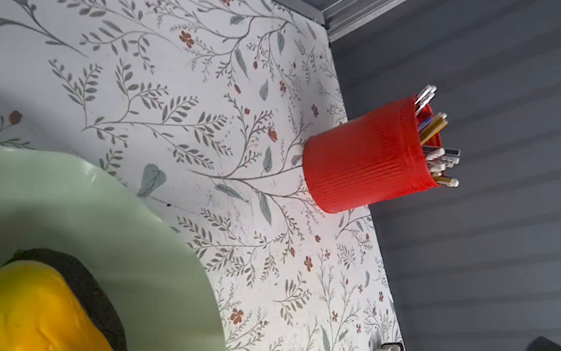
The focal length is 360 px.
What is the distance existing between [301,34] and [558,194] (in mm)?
439

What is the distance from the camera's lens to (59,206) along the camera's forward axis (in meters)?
0.206

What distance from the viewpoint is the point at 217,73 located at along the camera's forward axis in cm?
39.6

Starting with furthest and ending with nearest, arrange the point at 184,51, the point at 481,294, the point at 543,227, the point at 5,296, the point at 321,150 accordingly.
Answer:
the point at 481,294 > the point at 543,227 > the point at 321,150 > the point at 184,51 > the point at 5,296

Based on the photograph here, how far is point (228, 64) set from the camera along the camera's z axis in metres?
0.412

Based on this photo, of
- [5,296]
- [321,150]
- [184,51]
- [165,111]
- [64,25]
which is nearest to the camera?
[5,296]

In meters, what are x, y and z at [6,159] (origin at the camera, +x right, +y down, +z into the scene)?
(-0.121, -0.005, 0.183)

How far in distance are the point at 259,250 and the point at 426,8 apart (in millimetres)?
471

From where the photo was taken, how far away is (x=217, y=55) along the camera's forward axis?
0.403 m

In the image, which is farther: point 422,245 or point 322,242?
point 422,245

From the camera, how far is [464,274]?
57.8 cm

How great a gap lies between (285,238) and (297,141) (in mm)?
129

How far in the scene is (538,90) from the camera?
50.3 cm

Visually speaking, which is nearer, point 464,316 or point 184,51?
point 184,51

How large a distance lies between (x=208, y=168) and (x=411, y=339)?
525 mm

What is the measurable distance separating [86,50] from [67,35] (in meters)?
0.013

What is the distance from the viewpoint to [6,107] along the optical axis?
9.66 inches

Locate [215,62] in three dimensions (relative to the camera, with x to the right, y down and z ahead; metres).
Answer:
(-0.063, -0.105, 0.398)

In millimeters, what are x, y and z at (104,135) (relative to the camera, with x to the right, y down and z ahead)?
(-124, -24, 286)

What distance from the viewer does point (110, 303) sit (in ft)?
0.698

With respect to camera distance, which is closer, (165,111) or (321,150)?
(165,111)

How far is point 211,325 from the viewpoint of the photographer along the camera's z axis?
0.231 m

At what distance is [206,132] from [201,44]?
0.087 metres
